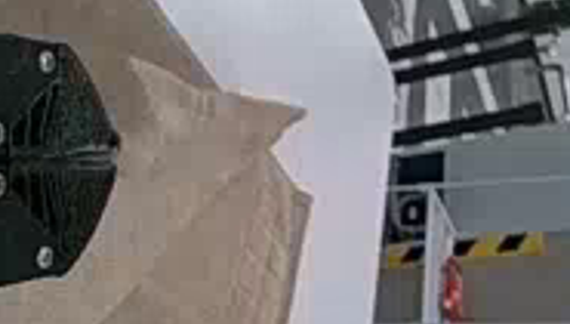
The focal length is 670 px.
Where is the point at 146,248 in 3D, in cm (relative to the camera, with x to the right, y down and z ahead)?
(-7.5, 4.7, 37.4)

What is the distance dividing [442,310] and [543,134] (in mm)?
1010

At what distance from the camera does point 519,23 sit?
6.627 feet

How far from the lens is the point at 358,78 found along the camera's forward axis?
76.3cm

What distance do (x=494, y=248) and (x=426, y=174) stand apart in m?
0.520

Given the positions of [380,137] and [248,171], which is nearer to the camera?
[248,171]

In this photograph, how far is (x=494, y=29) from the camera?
6.766 ft

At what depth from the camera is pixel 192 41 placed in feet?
1.544

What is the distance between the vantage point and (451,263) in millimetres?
2219

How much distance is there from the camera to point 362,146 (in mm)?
726

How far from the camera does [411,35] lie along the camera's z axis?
428.8 cm

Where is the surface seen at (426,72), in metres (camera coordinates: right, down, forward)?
(0.536, -0.338, 2.489)

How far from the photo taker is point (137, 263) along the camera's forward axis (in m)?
0.371

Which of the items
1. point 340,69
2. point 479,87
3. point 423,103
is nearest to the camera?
point 340,69

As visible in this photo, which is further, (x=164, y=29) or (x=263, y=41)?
(x=263, y=41)

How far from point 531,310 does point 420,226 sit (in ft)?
1.929

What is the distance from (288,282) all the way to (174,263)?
0.127m

